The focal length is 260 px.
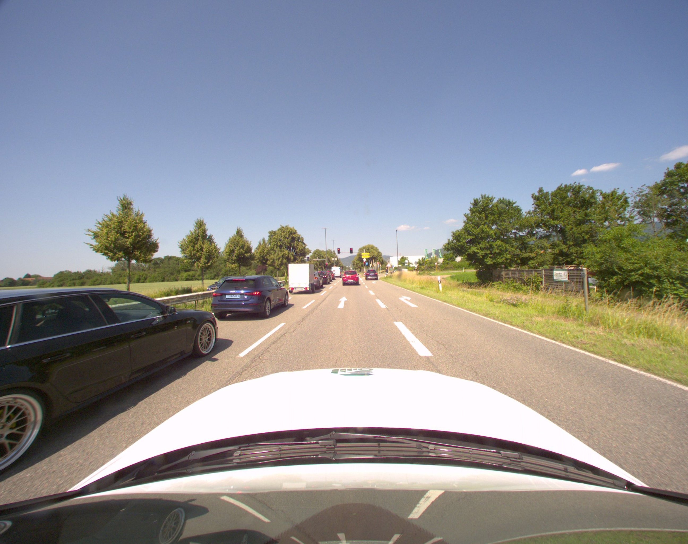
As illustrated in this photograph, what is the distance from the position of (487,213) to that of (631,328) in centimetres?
2155

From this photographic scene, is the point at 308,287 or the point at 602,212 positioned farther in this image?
the point at 602,212

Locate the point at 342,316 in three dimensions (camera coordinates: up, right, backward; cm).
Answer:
(-153, -21, -871)

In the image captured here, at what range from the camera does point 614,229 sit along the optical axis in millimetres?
22123

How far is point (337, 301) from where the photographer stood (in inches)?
505

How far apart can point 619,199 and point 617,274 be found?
20009 mm

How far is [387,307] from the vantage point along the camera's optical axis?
1041 centimetres

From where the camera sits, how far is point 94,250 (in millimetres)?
23472

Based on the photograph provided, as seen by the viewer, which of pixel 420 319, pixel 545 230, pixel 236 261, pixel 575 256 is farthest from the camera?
pixel 236 261

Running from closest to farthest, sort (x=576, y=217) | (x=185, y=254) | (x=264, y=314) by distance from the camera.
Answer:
(x=264, y=314) < (x=576, y=217) < (x=185, y=254)

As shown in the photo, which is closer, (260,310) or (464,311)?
(260,310)

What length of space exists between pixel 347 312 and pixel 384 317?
1707mm

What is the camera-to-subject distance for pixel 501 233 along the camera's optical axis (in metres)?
27.0

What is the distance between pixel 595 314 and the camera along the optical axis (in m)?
7.04

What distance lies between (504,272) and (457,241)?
5367 mm

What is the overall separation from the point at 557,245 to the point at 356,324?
1109 inches

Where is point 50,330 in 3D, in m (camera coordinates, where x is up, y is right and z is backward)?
(-0.74, -3.71, -3.20)

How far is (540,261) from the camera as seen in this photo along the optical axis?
80.7ft

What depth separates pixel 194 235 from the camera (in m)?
35.8

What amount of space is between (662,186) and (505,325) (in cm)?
3628

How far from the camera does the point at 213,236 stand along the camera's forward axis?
124 ft

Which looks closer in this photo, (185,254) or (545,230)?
(545,230)

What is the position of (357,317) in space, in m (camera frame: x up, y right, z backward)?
(-1.51, 0.27, -8.32)
